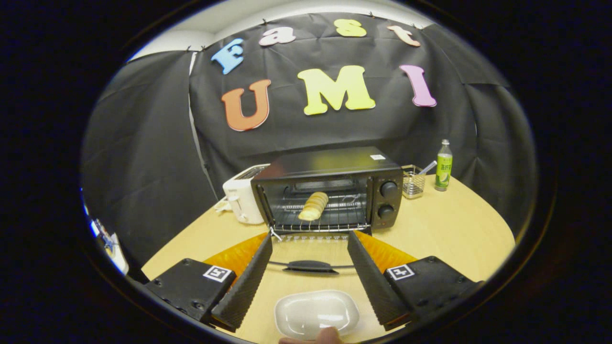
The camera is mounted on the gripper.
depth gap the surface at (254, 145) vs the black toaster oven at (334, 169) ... 45.5 centimetres
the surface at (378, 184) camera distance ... 28.3 centimetres
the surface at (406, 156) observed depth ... 68.0 centimetres
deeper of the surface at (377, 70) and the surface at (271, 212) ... The surface at (377, 70)
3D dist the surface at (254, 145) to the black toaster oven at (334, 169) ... 59.3 centimetres
